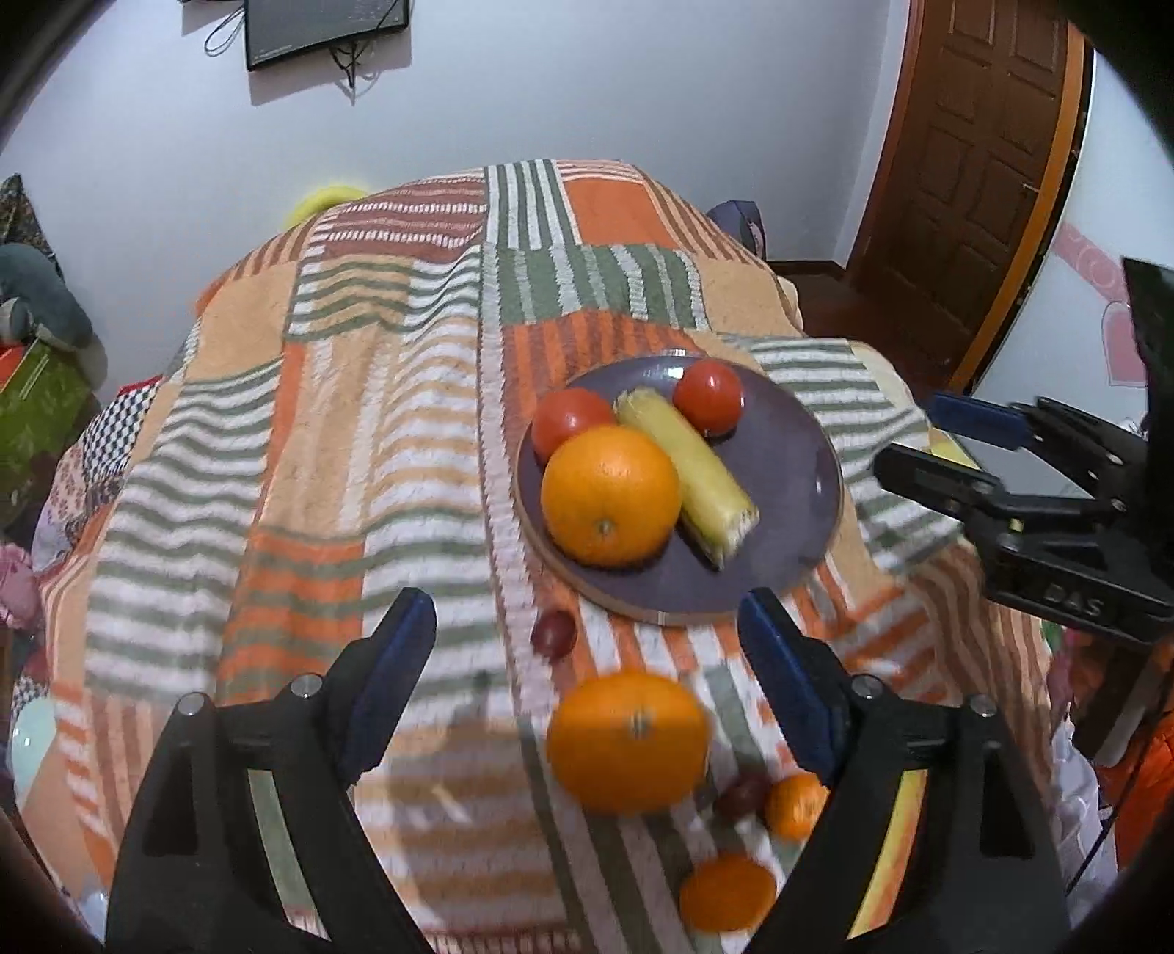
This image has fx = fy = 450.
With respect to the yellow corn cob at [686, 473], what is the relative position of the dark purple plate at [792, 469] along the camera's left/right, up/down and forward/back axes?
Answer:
Right 76 mm, up 3 mm and forward 31 mm
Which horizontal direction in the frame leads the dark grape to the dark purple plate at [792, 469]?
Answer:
Right
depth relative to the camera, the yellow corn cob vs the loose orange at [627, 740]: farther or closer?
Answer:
Farther
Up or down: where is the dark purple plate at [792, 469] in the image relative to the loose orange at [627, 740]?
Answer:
Up
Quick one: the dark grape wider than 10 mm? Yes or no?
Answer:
Yes
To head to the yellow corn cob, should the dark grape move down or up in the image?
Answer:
Up
